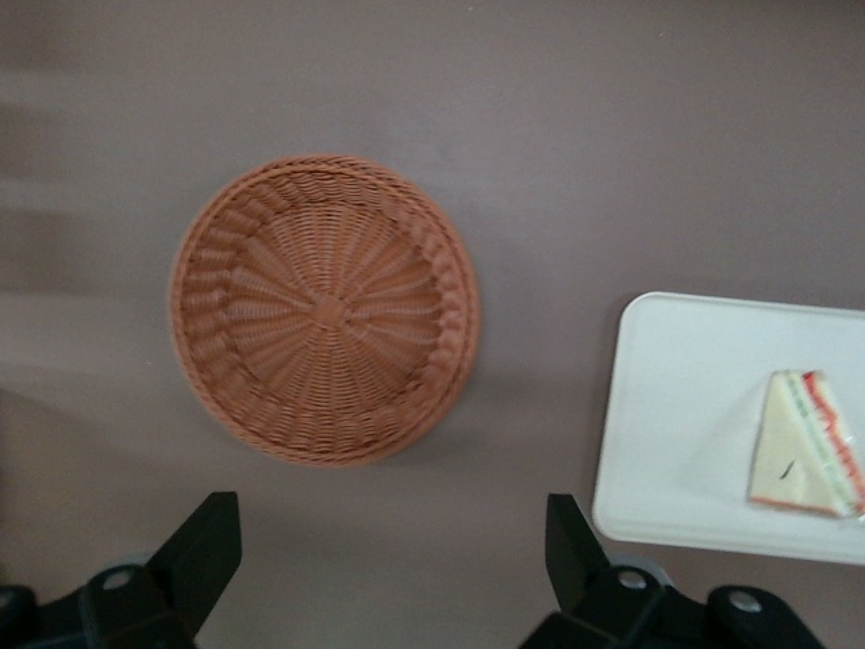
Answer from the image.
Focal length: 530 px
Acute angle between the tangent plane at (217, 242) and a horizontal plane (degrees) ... 58
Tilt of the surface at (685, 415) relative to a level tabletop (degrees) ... 0
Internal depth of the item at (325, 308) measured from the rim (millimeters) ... 49
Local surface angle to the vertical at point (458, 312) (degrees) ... 29
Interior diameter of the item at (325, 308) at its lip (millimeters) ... 274
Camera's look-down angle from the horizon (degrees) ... 83
